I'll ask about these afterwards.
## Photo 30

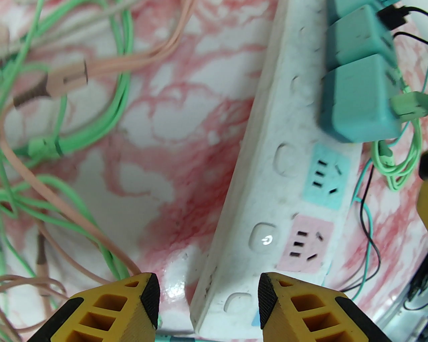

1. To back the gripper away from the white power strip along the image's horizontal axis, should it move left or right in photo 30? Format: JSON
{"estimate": "left"}
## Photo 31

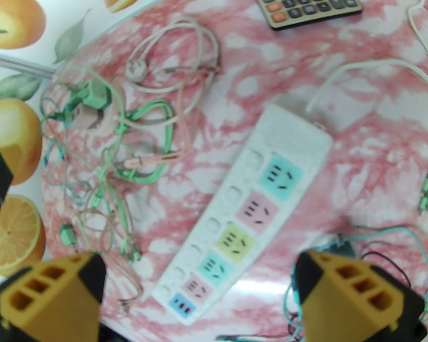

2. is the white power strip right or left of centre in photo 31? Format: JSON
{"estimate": "right"}
